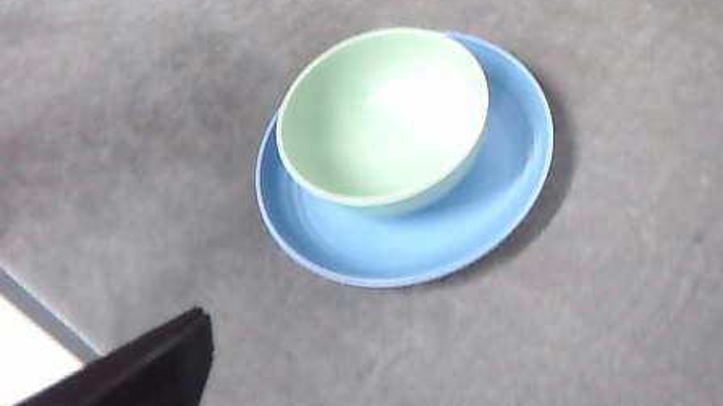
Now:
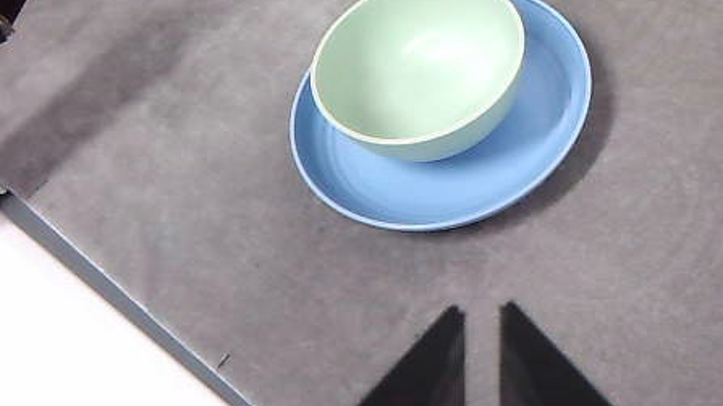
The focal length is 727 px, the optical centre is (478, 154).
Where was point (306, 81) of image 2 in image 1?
[271, 132]
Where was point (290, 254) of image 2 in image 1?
[258, 307]
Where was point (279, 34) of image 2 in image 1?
[242, 76]
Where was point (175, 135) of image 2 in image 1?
[138, 181]
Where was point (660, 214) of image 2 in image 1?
[620, 265]
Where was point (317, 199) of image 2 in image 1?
[284, 253]
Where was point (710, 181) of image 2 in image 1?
[667, 233]
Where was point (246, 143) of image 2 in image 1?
[211, 190]
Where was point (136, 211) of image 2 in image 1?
[100, 261]
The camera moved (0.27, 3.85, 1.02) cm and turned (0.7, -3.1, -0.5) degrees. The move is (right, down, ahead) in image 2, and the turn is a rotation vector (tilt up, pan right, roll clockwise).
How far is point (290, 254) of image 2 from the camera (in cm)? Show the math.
In image 1: (258, 307)
Lens distortion: small
Corrected for the turn = (258, 307) rotated by (-0.7, 3.1, 0.5) degrees = (298, 312)
Disparity in y = 312 - 254 = 58 px
Pixels from centre = 312 - 154 = 158 px
Depth = (focal length * move down - pixels from centre * move ahead) / disparity = (727 * 3.85 - 158 * 1.02) / 58 = (2798.95 - 161.16) / 58 = 2637.79 / 58 = 45.5 cm
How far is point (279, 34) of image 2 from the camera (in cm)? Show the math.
In image 1: (242, 76)
Lens distortion: small
Corrected for the turn = (242, 76) rotated by (-0.7, 3.1, 0.5) degrees = (286, 84)
Disparity in y = 84 - 34 = 50 px
Pixels from centre = 84 - 154 = -70 px
Depth = (focal length * move down - pixels from centre * move ahead) / disparity = (727 * 3.85 - (-70) * 1.02) / 50 = (2798.95 - (-71.4)) / 50 = 2870.35 / 50 = 57.4 cm
